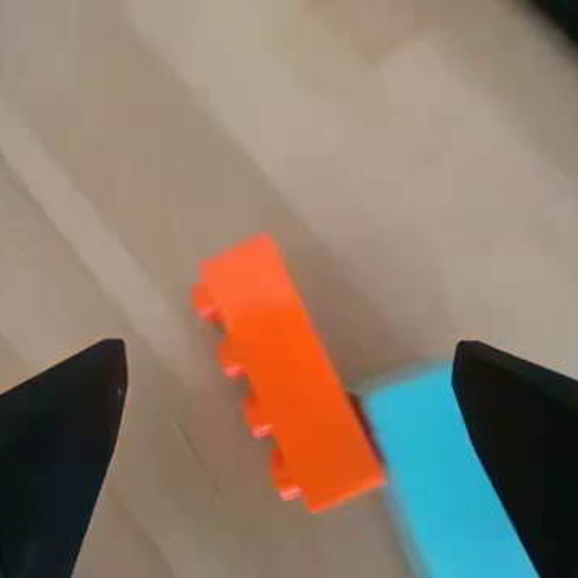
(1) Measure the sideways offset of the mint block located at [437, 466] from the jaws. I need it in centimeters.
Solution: Roughly 3.7 cm right.
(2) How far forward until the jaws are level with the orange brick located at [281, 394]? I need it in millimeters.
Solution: Something like 10 mm.
